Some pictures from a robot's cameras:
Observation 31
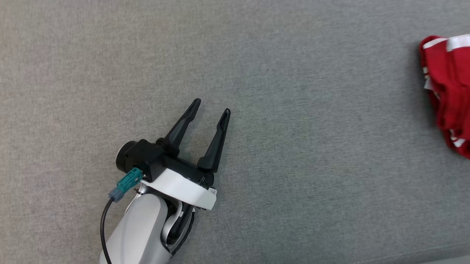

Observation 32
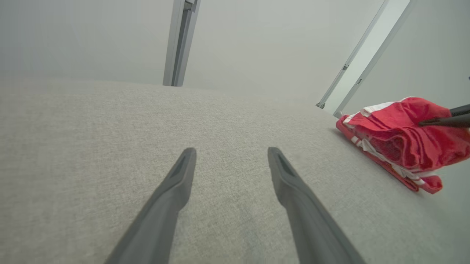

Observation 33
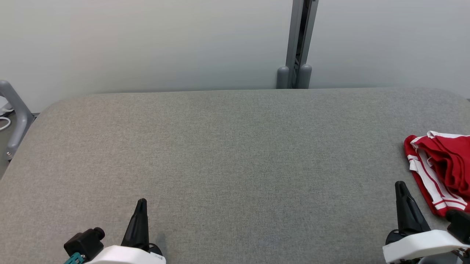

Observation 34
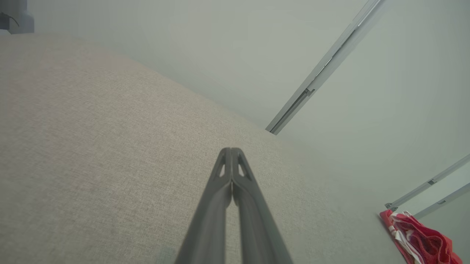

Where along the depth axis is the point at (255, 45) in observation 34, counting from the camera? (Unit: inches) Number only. 25
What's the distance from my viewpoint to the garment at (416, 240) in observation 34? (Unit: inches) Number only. 15
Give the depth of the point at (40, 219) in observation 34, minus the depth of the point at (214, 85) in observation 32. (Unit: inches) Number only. -22
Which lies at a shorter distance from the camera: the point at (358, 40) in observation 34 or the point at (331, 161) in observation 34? point at (358, 40) in observation 34
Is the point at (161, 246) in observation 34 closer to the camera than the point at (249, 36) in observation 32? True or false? true
